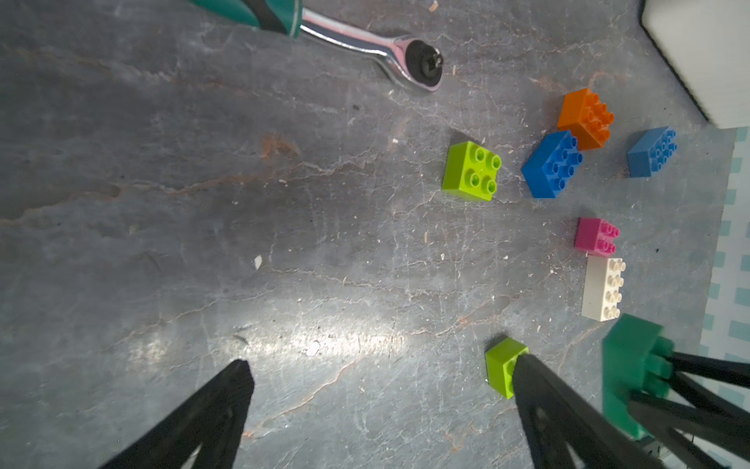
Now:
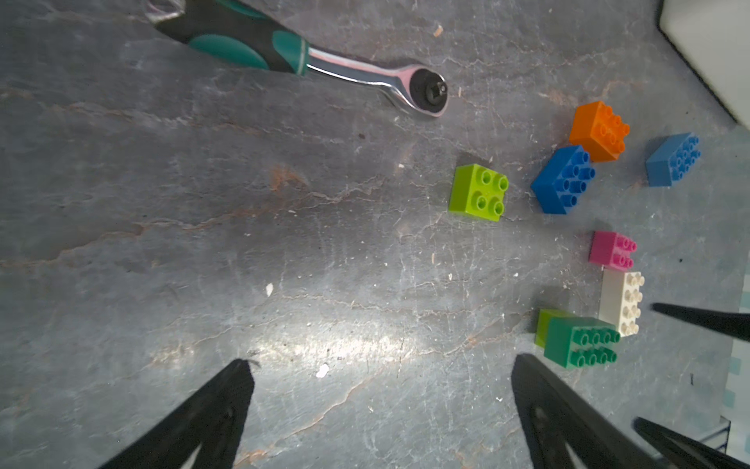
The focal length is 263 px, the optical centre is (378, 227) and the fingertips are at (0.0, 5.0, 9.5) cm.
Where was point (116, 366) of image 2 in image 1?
[88, 338]
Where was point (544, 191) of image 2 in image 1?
[533, 174]
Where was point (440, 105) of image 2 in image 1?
[435, 79]
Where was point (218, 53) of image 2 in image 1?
[205, 5]
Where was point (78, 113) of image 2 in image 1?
[46, 58]
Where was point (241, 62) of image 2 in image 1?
[230, 17]
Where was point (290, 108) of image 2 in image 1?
[282, 72]
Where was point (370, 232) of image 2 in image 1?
[363, 207]
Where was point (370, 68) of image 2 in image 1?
[365, 36]
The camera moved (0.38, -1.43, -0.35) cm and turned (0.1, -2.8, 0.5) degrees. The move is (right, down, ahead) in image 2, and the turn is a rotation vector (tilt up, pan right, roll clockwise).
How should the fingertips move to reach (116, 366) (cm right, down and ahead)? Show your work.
Match in image 1: (88, 338)
Lens distortion: small, but non-square pixels can throw off triangulation
Depth ≈ 12.2 cm
Right of the camera ≈ -12.3 cm
Down from the camera ≈ 6.0 cm
Offset = (right, down, depth) − fingertips = (-12.3, 6.0, 12.2) − (0.0, 5.0, 9.5) = (-12.3, 1.0, 2.7) cm
Would closing now pinch that exact spot? no
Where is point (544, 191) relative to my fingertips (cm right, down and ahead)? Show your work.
Match in image 1: (533, 174)
Lens distortion: small, but non-square pixels can throw off triangulation
Depth ≈ 22.2 cm
Right of the camera = (x − centre x) × depth / focal length = (544 − 378) × 22.2 / 263 = 14.0 cm
Down from the camera = (y − centre y) × depth / focal length = (191 − 227) × 22.2 / 263 = -3.0 cm
Offset = (right, down, depth) − fingertips = (14.0, -3.0, 22.2) − (0.0, 5.0, 9.5) = (14.0, -8.0, 12.7) cm
Would closing now pinch that exact spot? no
